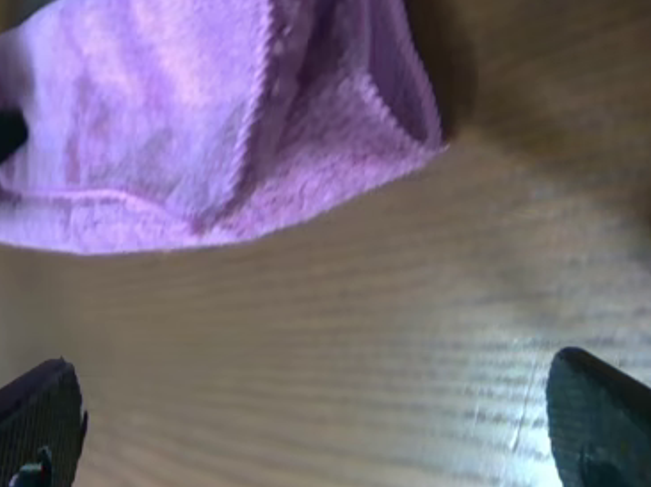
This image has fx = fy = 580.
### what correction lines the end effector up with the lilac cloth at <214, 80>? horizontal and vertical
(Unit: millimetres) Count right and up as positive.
-28, 26

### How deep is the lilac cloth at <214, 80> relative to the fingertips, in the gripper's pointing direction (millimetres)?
107

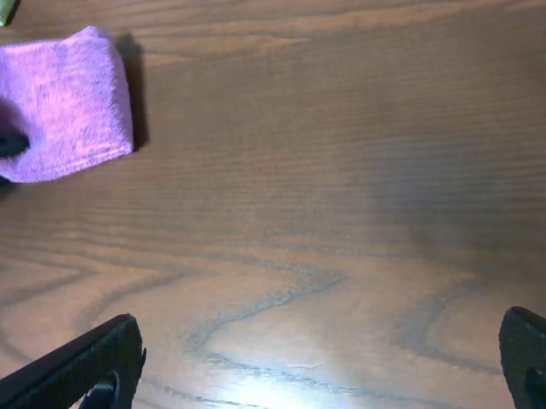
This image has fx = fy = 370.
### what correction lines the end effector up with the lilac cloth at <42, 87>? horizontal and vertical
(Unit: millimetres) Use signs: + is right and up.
-221, 34

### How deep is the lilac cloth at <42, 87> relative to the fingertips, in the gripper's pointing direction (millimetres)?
238

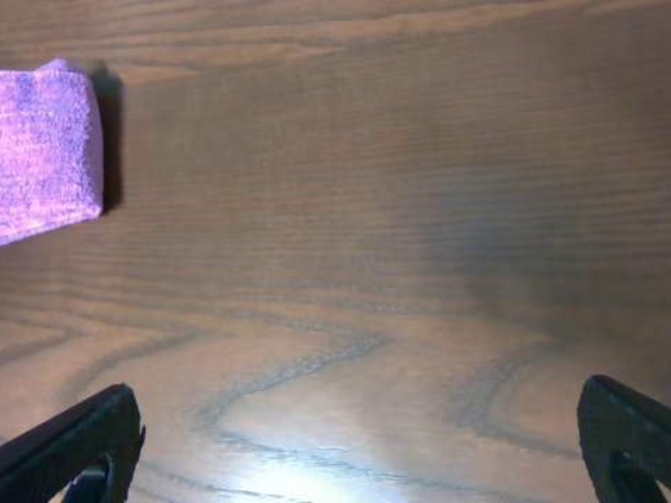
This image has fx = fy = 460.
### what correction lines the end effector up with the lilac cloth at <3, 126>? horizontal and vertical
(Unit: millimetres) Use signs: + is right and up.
-223, 24

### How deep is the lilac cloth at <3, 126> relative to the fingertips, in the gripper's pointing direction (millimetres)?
222

